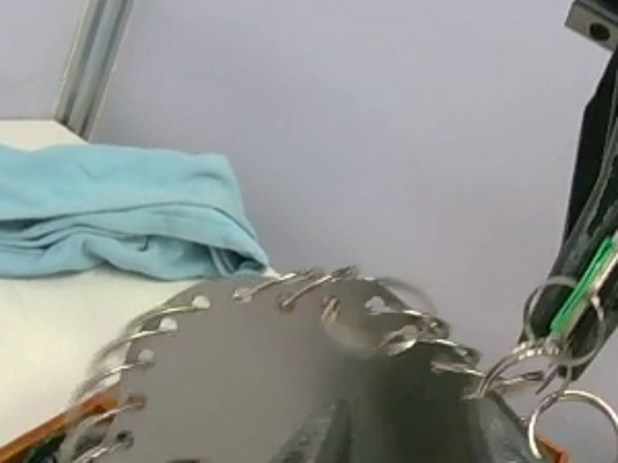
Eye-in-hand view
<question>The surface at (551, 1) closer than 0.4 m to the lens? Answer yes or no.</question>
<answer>No</answer>
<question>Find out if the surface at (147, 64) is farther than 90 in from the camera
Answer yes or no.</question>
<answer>No</answer>
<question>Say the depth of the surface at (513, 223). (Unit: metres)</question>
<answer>0.732 m</answer>
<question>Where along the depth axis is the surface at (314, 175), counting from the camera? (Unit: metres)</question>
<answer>0.827 m</answer>
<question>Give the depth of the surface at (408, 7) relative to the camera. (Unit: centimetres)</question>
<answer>75.5 cm</answer>
